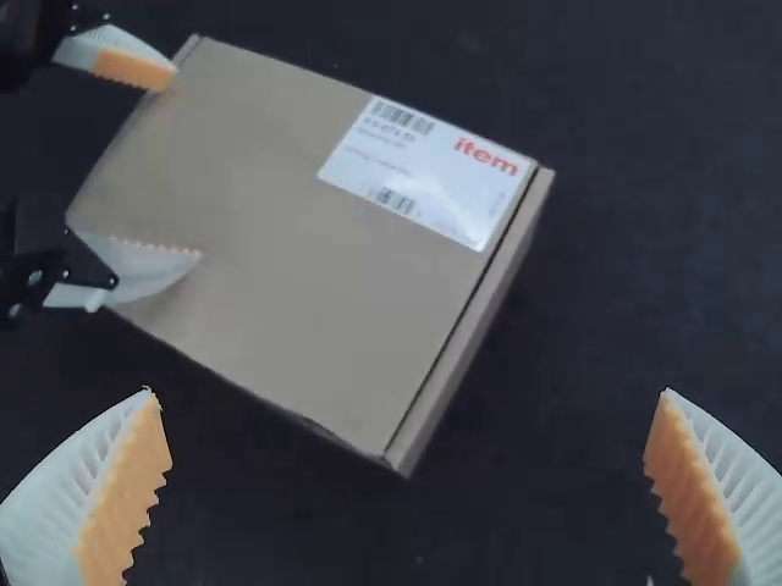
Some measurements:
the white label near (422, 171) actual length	6.8cm
